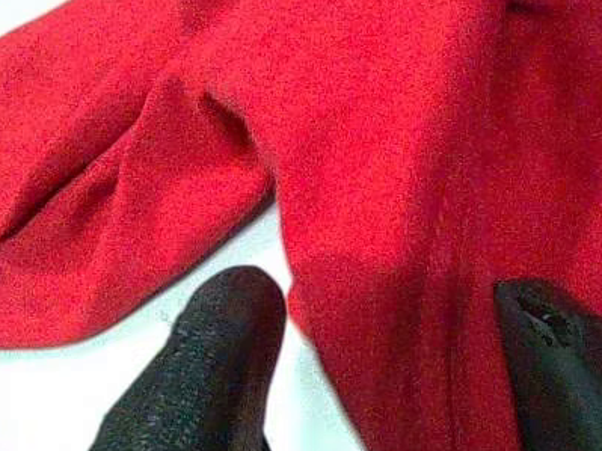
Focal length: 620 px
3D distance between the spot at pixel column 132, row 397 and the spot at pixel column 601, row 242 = 3.5 inches
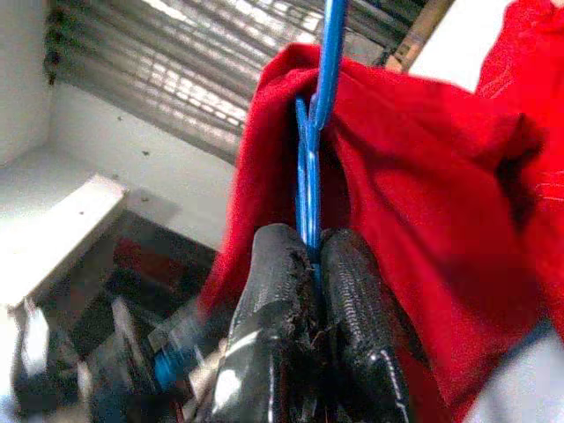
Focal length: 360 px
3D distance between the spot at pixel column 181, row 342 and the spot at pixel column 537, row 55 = 11.3 inches
